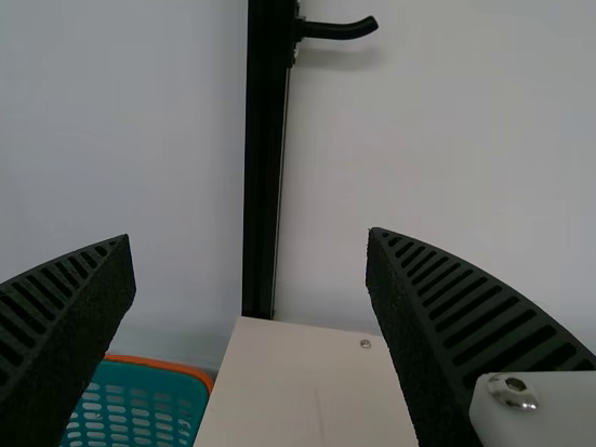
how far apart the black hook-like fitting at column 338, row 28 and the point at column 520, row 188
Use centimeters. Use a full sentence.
distance from the black hook-like fitting at column 338, row 28 to the point at column 520, row 188 is roughly 29.0 centimeters
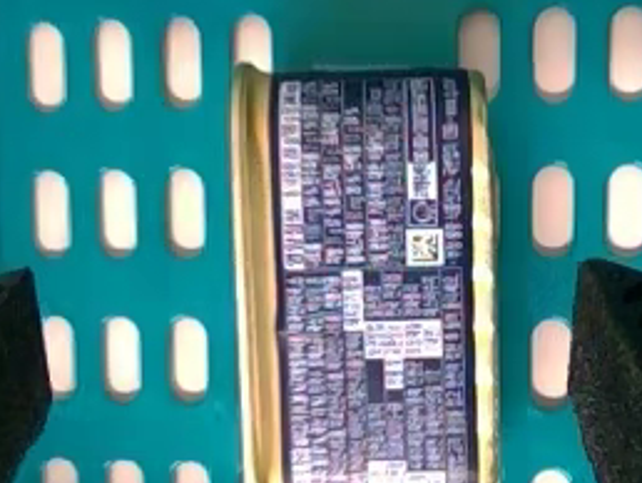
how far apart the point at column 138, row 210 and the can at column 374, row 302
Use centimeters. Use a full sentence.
distance from the point at column 138, row 210 to the can at column 374, row 302 is roughly 8.8 centimeters
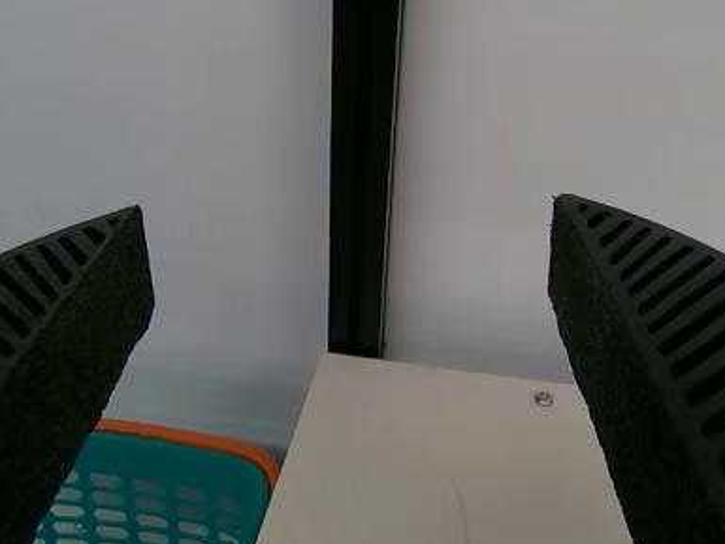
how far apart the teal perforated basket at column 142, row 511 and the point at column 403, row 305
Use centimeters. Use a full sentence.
distance from the teal perforated basket at column 142, row 511 to the point at column 403, row 305 is roughly 25.7 centimeters
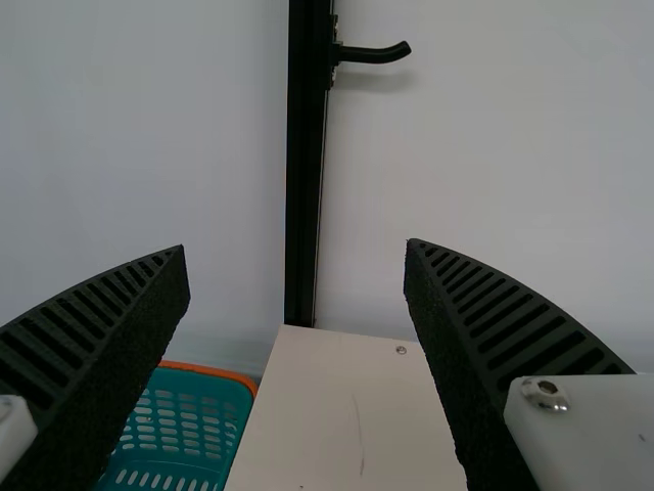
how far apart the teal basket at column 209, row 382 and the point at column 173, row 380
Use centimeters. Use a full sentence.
distance from the teal basket at column 209, row 382 to the point at column 173, row 380 is roughly 5.5 centimeters
